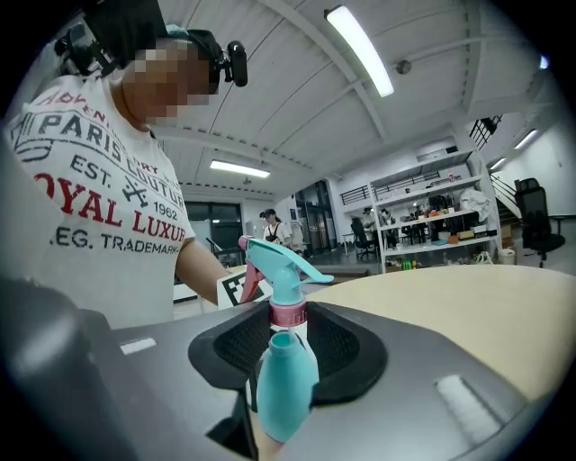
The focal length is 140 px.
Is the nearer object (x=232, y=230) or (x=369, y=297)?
(x=369, y=297)

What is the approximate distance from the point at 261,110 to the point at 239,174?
181.6 cm

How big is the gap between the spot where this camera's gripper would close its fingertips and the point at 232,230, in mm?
4366

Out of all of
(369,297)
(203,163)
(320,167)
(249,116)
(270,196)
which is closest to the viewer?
(369,297)

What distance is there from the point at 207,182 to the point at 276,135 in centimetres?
218.2

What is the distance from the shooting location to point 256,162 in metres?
2.77

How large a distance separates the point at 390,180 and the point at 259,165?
2.71 metres

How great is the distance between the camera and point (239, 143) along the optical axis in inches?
80.69

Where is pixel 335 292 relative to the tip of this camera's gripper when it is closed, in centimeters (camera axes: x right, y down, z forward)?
(21.2, 20.8, 44.8)

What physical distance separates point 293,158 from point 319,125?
3.242ft

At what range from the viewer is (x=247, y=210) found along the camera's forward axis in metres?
4.20

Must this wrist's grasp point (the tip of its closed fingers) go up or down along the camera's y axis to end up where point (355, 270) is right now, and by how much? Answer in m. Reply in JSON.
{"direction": "down", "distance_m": 0.781}

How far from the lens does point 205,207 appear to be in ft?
12.00

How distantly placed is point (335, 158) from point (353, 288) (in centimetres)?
326.5

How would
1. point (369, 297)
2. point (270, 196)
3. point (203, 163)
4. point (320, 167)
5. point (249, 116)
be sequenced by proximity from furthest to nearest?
point (270, 196) > point (320, 167) > point (203, 163) > point (249, 116) > point (369, 297)

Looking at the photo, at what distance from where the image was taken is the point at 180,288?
106.62 inches

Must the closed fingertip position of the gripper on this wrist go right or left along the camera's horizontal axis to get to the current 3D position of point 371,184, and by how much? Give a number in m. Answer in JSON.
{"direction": "right", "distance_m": 1.495}

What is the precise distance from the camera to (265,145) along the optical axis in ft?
7.48

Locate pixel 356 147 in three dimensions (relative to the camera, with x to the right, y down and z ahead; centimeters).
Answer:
(152.2, -192.4, 255.8)

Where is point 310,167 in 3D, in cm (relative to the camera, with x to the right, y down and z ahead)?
(55.2, -172.0, 330.3)

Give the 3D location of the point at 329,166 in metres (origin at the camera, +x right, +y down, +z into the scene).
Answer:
(1.014, -1.658, 3.084)

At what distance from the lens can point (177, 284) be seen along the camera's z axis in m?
2.68

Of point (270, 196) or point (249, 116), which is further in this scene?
point (270, 196)

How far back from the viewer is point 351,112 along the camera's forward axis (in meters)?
1.64

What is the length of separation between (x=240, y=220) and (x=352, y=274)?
357.1 centimetres

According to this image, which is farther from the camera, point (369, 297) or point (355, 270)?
point (355, 270)

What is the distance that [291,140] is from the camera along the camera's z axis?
88.01 inches
